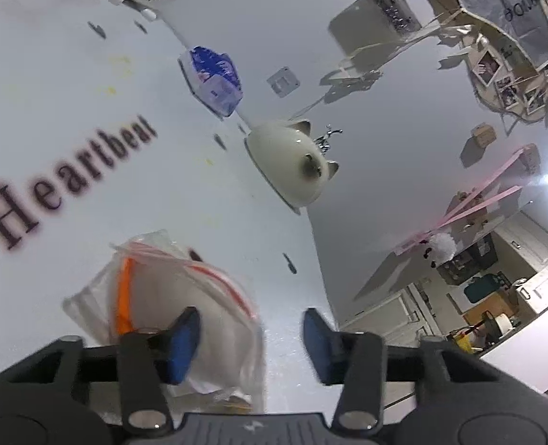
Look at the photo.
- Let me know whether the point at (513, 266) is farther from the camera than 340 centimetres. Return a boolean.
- False
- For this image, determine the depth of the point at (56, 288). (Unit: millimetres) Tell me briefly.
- In camera coordinates, the point at (56, 288) has a depth of 125 millimetres.
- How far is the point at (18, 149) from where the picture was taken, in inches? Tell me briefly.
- The z-distance from the camera to the point at (18, 149) is 5.5 inches.
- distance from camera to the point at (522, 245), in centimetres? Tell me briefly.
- In this image, the depth of the point at (522, 245) is roughly 206.4 centimetres.
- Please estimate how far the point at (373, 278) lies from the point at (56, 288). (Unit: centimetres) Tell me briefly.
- The point at (373, 278) and the point at (56, 288) are 93.1 centimetres apart.
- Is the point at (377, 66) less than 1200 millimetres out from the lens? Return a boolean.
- True
